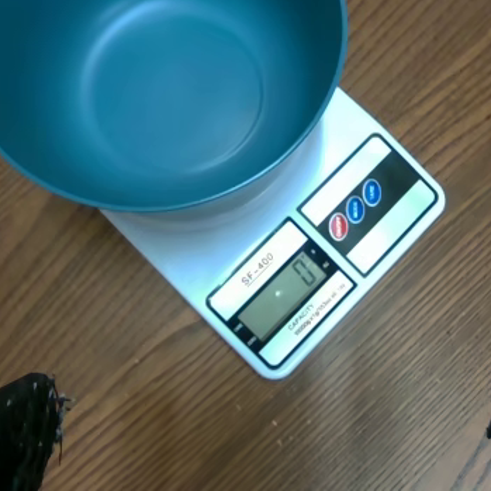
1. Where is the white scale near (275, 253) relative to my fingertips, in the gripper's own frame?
Move 0.4 cm to the left, 4.9 cm down and 15.7 cm forward.
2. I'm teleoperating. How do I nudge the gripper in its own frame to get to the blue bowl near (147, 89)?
Measured from the fingertips in the tool frame, the blue bowl near (147, 89) lies 7.6 cm to the left, 3.5 cm up and 19.6 cm forward.
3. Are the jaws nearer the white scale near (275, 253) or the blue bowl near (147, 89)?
The white scale is the nearer one.
